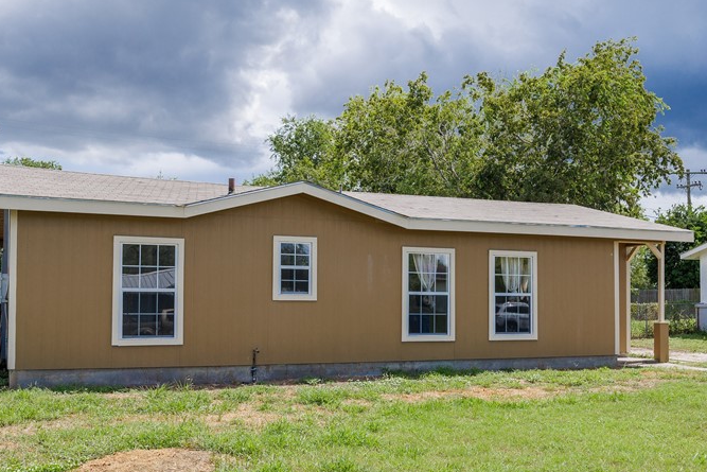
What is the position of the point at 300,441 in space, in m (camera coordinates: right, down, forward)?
(-0.48, 1.88, 6.32)

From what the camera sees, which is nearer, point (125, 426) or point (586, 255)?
point (125, 426)

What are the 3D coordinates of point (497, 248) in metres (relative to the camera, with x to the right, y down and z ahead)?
(2.70, 0.24, 13.03)

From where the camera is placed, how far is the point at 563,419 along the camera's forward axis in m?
7.54

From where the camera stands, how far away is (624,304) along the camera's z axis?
15.6 m

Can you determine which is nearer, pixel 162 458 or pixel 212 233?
pixel 162 458

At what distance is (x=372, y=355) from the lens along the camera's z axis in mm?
12046

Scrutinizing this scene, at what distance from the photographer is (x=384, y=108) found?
1174 inches

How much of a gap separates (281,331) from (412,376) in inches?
92.0

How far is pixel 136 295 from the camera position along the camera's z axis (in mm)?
10720

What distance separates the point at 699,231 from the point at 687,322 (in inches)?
249

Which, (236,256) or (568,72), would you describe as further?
(568,72)

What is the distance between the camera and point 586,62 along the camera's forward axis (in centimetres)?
2744

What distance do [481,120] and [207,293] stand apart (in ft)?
69.9

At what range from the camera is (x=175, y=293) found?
10885 millimetres

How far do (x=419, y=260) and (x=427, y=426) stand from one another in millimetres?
5716

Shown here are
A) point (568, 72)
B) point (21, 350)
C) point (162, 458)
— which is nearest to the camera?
point (162, 458)

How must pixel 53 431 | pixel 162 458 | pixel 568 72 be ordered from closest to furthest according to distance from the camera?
pixel 162 458 → pixel 53 431 → pixel 568 72

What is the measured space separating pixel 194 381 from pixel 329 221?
11.1ft

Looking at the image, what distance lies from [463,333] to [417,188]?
1741 cm

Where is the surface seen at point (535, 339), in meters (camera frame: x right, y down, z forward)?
(3.49, 1.99, 13.18)

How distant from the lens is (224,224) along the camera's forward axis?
11.2 m

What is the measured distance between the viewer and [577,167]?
88.4ft
